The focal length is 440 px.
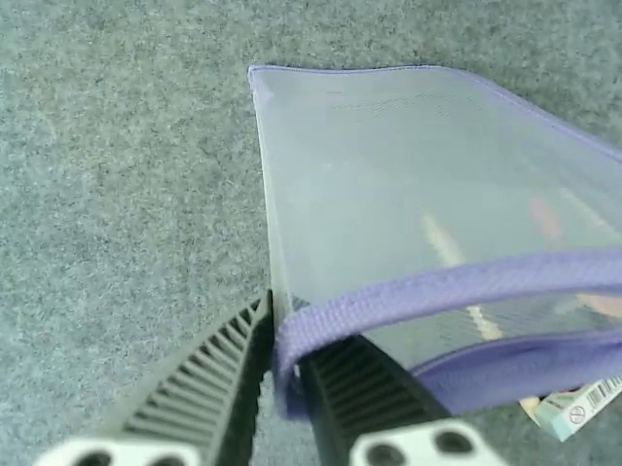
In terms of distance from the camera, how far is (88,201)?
27.7 centimetres

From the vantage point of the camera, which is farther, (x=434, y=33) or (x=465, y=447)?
(x=434, y=33)

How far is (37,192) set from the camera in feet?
0.91

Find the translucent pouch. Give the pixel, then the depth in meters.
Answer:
(409, 194), 0.272 meters

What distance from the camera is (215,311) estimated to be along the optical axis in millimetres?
273

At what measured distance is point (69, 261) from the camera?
0.28 meters

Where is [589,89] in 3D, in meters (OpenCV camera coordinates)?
(0.174, -0.090, 0.276)

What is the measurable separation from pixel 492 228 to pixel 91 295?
249 mm

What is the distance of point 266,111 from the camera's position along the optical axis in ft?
0.91

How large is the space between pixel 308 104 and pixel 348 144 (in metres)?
0.04

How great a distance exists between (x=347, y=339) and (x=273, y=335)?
23 millimetres

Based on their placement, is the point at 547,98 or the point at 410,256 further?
the point at 547,98

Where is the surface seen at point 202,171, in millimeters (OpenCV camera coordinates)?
(-68, -39, 277)

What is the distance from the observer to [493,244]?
25.9 centimetres

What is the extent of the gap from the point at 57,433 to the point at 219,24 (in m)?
0.28

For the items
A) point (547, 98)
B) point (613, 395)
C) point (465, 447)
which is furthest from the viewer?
point (547, 98)

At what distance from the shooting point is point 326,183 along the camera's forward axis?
10.72 inches

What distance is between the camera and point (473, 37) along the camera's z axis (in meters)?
0.28
